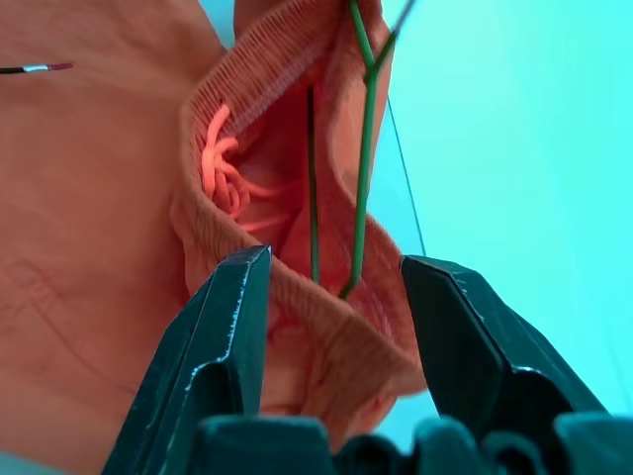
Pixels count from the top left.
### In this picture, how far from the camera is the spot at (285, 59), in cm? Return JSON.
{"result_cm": 17}

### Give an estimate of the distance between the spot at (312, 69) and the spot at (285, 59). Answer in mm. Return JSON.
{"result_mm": 14}

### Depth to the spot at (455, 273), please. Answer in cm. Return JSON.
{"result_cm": 8}

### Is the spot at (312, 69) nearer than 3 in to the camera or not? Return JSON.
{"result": false}

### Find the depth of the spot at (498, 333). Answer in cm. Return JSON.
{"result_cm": 6}

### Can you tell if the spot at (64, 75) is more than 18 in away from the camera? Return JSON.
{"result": false}

